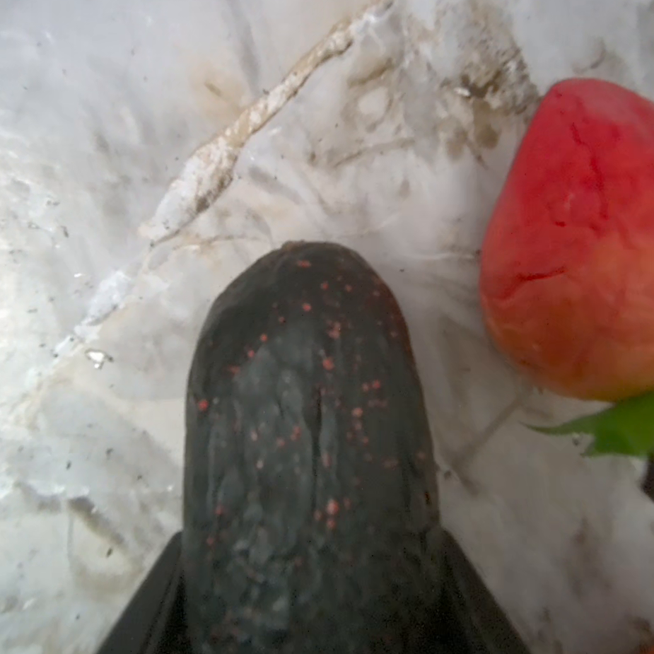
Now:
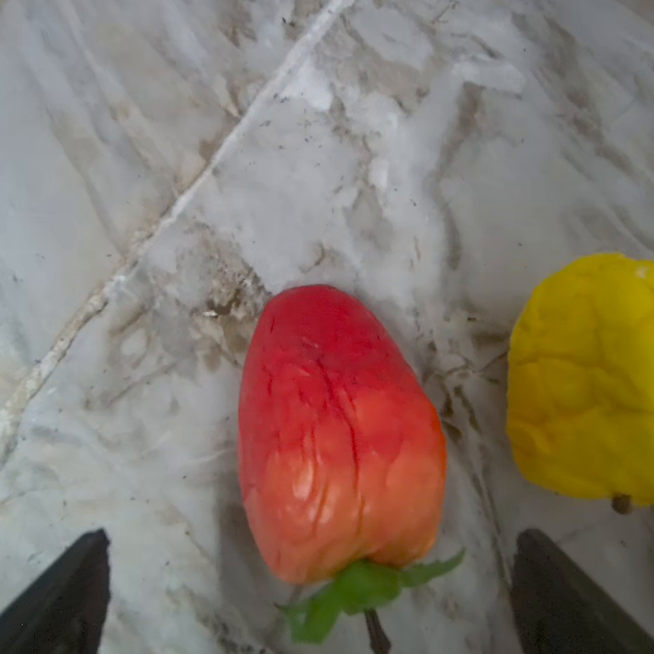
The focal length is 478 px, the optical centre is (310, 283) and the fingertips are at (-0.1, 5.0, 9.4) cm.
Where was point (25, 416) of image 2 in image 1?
[243, 152]
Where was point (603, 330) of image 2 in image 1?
out of view
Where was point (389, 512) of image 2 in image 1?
out of view
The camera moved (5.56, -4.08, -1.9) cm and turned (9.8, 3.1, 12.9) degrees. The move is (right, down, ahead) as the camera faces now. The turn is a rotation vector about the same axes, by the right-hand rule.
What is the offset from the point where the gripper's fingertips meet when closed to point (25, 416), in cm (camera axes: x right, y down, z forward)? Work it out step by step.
Same point in image 1: (243, 152)
Lens distortion: small
With the camera's turn undone = (243, 152) rotated by (-9.8, -3.1, -12.9) degrees = (201, 256)
Shift in x = 201 − 25 = 176 px
Pixels from centre = 201 − 310 = -109 px
Depth = (focal length × move right − pixels from centre × move ahead) ÷ shift = (478 × 5.56 − (-109) × (-1.9)) ÷ 176 = (2657.68 − 207.1) ÷ 176 = 2450.58 ÷ 176 = 13.9 cm
Right of the camera ≈ -8.3 cm
Down from the camera ≈ 3.6 cm
Offset = (right, down, depth) − fingertips = (-8.3, 3.6, 13.9) − (-0.1, 5.0, 9.4) = (-8.2, -1.4, 4.5) cm
Between the fingers? no
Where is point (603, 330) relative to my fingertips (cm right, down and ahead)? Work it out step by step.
Same point in image 1: out of view, so can't triangulate
Depth ≈ 12.0 cm
Right of the camera = (x − centre x) × depth ÷ focal length = (603 − 310) × 12.0 ÷ 478 = 7.4 cm
Down from the camera = (y − centre y) × depth ÷ focal length = (330 − 283) × 12.0 ÷ 478 = 1.2 cm
Offset = (right, down, depth) − fingertips = (7.4, 1.2, 12.0) − (-0.1, 5.0, 9.4) = (7.5, -3.8, 2.6) cm
Between the fingers? no
